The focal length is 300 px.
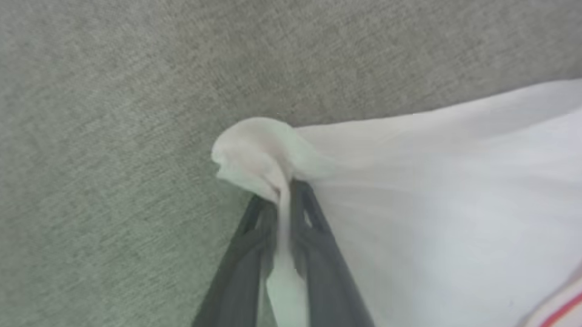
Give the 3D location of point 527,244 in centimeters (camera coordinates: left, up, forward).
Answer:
(-8.2, -2.8, 9.8)

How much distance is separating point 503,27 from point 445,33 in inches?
0.73

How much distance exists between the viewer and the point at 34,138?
0.094 metres

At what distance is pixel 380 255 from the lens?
9.9cm

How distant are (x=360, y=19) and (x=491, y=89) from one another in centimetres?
4.8

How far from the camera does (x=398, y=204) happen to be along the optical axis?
97 millimetres

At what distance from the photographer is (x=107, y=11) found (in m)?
0.088

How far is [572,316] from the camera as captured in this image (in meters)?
0.098

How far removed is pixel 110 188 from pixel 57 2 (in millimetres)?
59

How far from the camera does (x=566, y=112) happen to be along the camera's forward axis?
89mm

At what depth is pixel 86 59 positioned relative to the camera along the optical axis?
0.090m

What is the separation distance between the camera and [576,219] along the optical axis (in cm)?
9.6

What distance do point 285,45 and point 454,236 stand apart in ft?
0.272

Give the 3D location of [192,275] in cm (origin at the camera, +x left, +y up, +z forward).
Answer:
(3.2, -3.7, 9.8)

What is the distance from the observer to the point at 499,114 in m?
0.093

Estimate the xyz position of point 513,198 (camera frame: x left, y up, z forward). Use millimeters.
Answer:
(-75, -12, 96)

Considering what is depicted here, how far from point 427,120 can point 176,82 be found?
0.079 m

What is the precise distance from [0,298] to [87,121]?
7.6 centimetres
